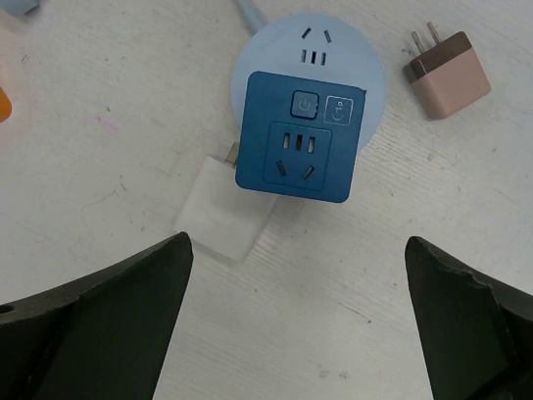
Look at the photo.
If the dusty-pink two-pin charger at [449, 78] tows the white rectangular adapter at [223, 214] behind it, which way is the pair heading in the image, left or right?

Right

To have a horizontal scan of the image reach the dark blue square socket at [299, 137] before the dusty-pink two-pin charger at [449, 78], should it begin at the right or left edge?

Left

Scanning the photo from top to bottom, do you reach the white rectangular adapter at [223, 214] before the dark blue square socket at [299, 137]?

No

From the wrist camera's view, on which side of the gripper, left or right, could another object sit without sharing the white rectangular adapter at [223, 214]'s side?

Right

